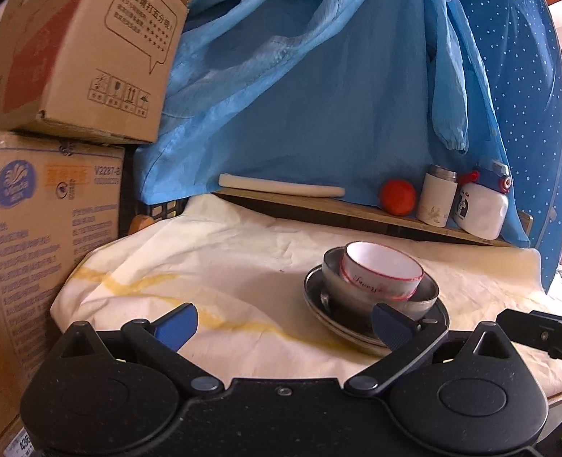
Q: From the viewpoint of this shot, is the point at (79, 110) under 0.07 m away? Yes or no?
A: No.
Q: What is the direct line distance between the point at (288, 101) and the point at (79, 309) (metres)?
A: 0.462
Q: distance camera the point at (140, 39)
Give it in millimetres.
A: 195
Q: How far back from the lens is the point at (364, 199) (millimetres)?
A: 507
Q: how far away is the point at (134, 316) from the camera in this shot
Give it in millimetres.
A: 187
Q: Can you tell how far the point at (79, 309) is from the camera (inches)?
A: 6.6
